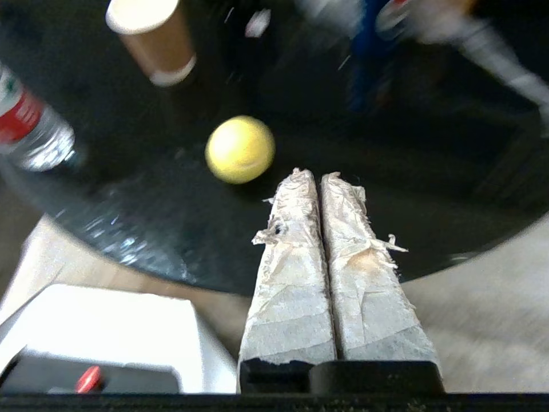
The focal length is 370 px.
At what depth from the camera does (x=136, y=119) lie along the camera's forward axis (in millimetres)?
467

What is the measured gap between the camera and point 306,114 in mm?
442

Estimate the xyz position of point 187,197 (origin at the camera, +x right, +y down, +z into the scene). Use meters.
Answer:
(-0.097, -0.010, 0.413)

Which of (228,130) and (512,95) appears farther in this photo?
(512,95)

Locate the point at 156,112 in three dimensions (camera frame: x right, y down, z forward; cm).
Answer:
(-14.8, -11.8, 46.9)

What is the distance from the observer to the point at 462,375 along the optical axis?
2.224 feet

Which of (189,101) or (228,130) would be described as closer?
(228,130)

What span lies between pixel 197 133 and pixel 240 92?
78 mm

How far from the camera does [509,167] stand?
0.385m

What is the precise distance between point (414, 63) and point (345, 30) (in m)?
0.103

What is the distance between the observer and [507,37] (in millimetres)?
453

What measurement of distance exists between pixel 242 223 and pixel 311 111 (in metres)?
0.161

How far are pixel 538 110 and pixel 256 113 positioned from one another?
32.5 cm

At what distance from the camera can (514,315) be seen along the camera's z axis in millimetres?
709

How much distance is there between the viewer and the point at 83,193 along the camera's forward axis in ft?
1.409

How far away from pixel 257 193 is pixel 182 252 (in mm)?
101

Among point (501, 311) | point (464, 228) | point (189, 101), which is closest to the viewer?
point (464, 228)

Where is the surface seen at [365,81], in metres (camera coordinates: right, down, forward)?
(0.112, -0.153, 0.452)

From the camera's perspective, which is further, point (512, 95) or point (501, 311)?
point (501, 311)

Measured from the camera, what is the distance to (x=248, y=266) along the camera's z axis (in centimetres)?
37.0

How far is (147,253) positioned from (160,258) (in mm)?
17

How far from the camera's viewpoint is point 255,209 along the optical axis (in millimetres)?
397

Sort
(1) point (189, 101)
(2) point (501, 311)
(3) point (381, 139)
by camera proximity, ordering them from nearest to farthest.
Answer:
(3) point (381, 139) < (1) point (189, 101) < (2) point (501, 311)
